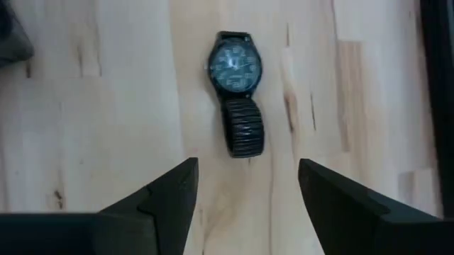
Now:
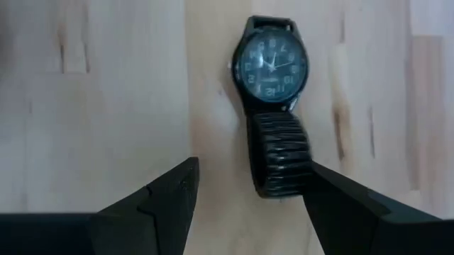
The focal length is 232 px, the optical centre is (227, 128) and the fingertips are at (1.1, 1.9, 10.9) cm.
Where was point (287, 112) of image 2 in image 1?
[249, 98]
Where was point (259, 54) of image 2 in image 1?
[226, 58]
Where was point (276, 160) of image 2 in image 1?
[241, 129]
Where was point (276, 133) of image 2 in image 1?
[241, 112]
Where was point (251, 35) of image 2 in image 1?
[220, 44]
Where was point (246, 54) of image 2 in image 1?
[217, 59]
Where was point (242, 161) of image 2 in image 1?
[218, 133]
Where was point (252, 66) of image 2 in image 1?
[222, 67]
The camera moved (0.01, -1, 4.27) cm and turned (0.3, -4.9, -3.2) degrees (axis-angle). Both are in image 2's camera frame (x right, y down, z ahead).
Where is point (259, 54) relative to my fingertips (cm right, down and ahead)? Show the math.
Match in image 1: (226, 58)
Lens distortion: small
Without the rotation = (226, 58) rotated by (-0.3, 4.9, 3.2) degrees = (250, 60)
Parallax in x = 250 - 259 = -9 px, too small to triangulate
Estimated depth ≈ 10.3 cm
Right of the camera = (x - centre x) · depth / focal length = (259 - 227) · 10.3 / 232 = 1.4 cm
Down from the camera = (y - centre y) · depth / focal length = (54 - 128) · 10.3 / 232 = -3.3 cm
Offset = (right, down, depth) - fingertips = (1.4, -3.3, 10.3) - (1.1, 1.9, 10.9) = (0.3, -5.2, -0.6) cm
If I closed now, would that point be between the fingertips? no
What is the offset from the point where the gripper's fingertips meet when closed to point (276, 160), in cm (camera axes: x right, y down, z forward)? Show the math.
Match in image 1: (241, 129)
Lens distortion: small
Without the rotation = (241, 129) rotated by (-0.3, 4.9, 3.2) degrees = (261, 132)
Parallax in y = 132 - 160 = -28 px
Pixels from centre = 132 - 128 = 4 px
Depth = (focal length · move down - pixels from centre · move ahead) / parallax = (232 · (-1) - 4 · 4.27) / (-28) = (-232 - 17.08) / (-28) = -249.08 / (-28) = 8.9 cm
Right of the camera = (x - centre x) · depth / focal length = (276 - 227) · 8.9 / 232 = 1.9 cm
Down from the camera = (y - centre y) · depth / focal length = (160 - 128) · 8.9 / 232 = 1.2 cm
Offset = (right, down, depth) - fingertips = (1.9, 1.2, 8.9) - (1.1, 1.9, 10.9) = (0.8, -0.7, -2.0) cm
If I closed now, would that point be between the fingertips? maybe
